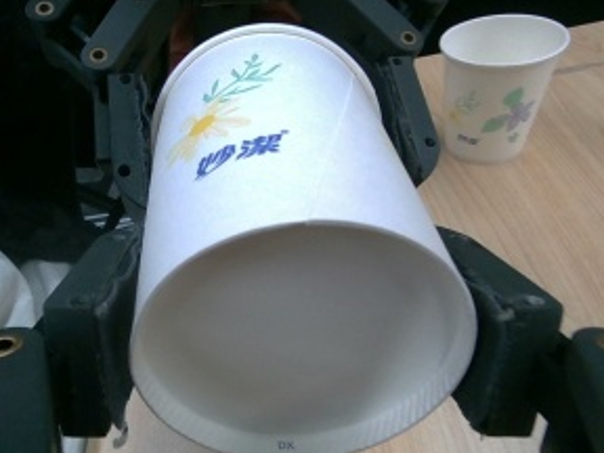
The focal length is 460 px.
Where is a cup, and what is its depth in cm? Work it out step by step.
Location: (504, 49)
Edge pixels: (505, 15), (505, 160)
Size in the image = 160 − 15 = 145 px
True size ≈ 9.5 cm
Depth = focal length × true size / size in the image = 460 × 9.5 / 145 = 30.1 cm
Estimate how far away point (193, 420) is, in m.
0.077
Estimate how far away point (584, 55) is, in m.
0.391
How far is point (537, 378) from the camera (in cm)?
6.6
